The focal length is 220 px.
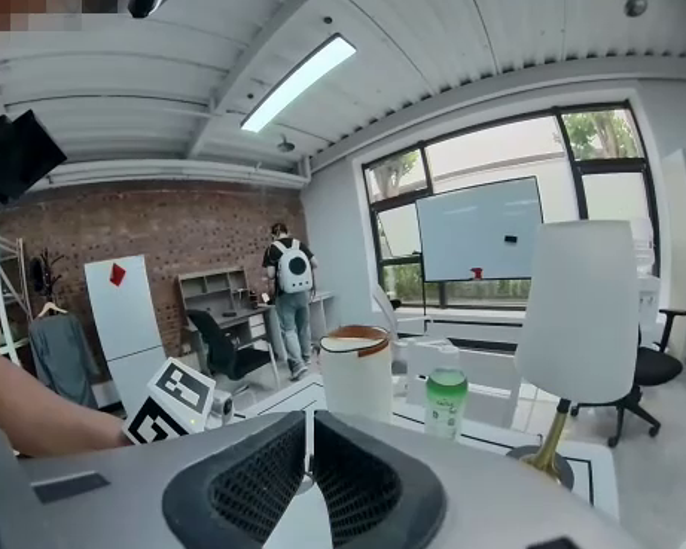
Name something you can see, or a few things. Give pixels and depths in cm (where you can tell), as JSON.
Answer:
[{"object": "brick wall", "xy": [128, 228], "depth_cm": 182.2}, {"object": "backpack", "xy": [293, 280]}]

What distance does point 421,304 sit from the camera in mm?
3178

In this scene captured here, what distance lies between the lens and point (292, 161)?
11.410 feet

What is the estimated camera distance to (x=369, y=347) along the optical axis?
1.190ft

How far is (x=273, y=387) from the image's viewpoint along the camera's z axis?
6.737 feet

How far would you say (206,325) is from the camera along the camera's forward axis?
147.3 cm

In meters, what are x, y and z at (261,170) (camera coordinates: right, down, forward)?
(-1.056, -1.426, 2.789)

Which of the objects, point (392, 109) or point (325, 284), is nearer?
point (392, 109)

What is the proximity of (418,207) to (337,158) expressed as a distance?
5.182 ft

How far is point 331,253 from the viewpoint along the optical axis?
370.2 centimetres

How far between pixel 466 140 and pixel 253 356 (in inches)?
136.72

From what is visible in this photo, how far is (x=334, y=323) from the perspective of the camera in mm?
3847

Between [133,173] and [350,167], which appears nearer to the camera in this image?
[133,173]

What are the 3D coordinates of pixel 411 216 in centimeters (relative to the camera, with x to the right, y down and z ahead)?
(95.9, -81.3, 313.1)

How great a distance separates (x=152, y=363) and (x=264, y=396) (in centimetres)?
111.7

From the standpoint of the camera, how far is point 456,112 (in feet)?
7.43

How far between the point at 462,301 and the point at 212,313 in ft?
10.51
